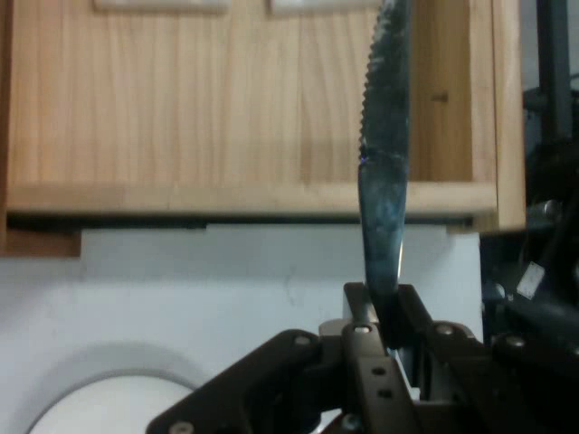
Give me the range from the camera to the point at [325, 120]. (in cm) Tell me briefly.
Close to 43.9 centimeters.
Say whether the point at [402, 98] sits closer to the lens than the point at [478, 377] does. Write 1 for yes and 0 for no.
0
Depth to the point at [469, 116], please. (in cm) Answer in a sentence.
That's 35.4 centimeters.
